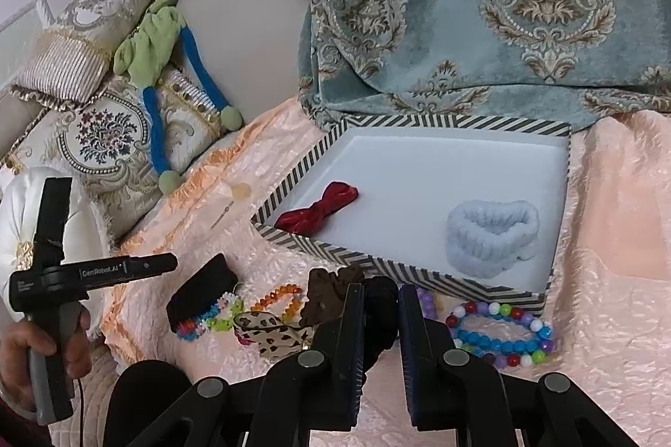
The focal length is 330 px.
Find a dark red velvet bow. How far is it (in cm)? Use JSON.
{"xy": [319, 207], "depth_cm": 37.1}
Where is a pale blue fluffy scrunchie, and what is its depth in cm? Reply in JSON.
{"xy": [494, 239], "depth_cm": 23.2}
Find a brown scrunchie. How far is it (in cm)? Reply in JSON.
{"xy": [332, 292], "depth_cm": 26.2}
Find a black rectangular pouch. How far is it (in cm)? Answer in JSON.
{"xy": [202, 287], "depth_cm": 33.2}
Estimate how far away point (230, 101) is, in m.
0.86
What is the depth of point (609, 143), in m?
0.29
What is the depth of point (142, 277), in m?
0.24
